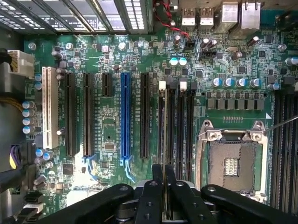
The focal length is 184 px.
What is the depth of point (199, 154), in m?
0.20
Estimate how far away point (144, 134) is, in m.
0.20
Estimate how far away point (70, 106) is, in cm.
19.4
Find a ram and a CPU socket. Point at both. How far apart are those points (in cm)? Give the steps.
Ram: pixel (166, 126), depth ≈ 19.8 cm
CPU socket: pixel (230, 163), depth ≈ 20.0 cm
Offset in the image plane ≈ 8.2 cm
Depth offset = 20.0 − 19.8 = 0.2 cm
Distance = √(offset in the image plane² + depth offset²) = √(8.2² + 0.2²) = 8.2 cm
